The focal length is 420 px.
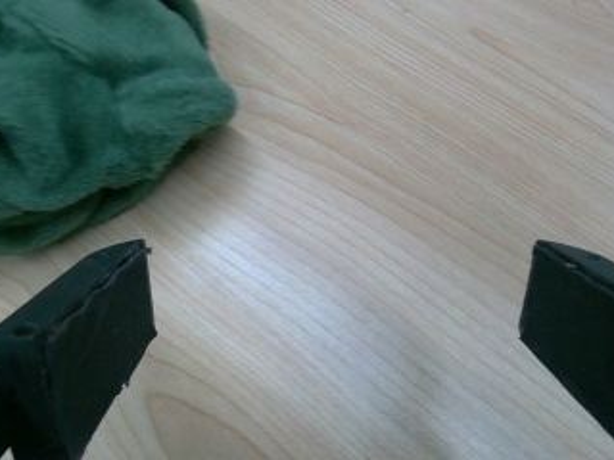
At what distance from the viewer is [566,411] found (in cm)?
13.6

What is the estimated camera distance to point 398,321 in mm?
149

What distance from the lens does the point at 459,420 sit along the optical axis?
13.4 centimetres

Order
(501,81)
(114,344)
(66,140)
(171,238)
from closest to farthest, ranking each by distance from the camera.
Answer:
1. (114,344)
2. (66,140)
3. (171,238)
4. (501,81)

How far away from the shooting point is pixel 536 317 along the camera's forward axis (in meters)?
0.087

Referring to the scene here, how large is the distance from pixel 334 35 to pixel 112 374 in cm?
19.2

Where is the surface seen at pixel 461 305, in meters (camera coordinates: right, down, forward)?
(0.056, 0.027, 0.152)

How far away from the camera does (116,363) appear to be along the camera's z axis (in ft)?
0.245

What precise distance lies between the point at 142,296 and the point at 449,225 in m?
0.123

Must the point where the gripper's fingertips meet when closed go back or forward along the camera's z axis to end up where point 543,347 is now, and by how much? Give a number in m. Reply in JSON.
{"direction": "back", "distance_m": 0.027}

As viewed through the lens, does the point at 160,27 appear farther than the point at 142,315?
Yes

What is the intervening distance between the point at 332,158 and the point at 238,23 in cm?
9.5

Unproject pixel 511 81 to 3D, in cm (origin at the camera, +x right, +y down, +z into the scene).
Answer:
(9.7, -7.1, 19.9)

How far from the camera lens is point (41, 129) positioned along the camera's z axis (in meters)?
0.130

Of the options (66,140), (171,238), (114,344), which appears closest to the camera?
(114,344)

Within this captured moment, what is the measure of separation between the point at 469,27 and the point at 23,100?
20.3cm

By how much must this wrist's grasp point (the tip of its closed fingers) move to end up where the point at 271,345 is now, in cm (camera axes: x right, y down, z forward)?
(-1.9, 3.4, 3.1)

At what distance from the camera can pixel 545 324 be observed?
84mm

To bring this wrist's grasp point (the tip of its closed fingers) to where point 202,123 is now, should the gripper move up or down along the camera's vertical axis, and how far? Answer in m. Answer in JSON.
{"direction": "up", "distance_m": 0.044}

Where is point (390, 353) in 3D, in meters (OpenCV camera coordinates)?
(0.029, 0.042, 0.143)

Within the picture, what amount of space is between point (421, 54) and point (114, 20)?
0.139m

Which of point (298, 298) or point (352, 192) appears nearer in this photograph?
point (298, 298)

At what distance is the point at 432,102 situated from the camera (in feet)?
0.634

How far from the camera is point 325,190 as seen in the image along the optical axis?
172mm

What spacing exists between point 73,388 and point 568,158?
0.649 ft

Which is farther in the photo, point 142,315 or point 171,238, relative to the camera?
point 171,238

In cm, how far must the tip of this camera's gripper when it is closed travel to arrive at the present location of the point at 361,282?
4.6
